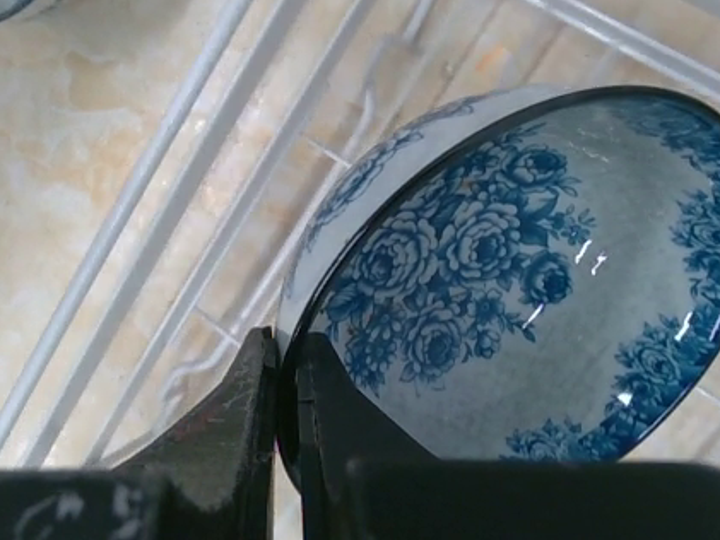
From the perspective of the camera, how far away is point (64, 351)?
34.5cm

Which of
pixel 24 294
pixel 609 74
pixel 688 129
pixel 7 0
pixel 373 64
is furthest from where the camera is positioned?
pixel 24 294

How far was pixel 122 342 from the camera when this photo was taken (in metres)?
0.335

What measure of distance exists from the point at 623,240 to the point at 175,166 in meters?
0.218

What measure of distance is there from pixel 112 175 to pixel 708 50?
0.881 feet

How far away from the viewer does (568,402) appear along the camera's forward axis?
18.4 cm

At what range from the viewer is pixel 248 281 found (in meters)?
0.315

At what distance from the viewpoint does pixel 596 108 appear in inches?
5.69

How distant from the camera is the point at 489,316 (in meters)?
0.178

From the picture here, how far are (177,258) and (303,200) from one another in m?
0.072

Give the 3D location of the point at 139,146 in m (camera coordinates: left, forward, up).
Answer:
(0.109, 0.323, 0.061)

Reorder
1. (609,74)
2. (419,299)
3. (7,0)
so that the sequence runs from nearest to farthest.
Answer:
(419,299) < (609,74) < (7,0)

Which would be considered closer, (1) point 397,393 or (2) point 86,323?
(1) point 397,393

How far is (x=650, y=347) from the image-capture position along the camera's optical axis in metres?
0.180

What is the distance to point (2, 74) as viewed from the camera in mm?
340

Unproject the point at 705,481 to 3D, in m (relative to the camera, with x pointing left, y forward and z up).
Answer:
(-0.018, 0.037, -0.011)

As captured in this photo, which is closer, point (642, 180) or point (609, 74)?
point (642, 180)

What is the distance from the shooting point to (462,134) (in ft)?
0.388

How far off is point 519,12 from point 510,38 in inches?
0.42

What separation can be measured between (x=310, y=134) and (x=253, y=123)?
2.8 cm

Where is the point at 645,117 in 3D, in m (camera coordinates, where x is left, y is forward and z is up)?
(-0.060, 0.145, 0.032)

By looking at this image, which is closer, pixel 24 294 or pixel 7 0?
pixel 7 0

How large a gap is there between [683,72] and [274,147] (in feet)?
0.559
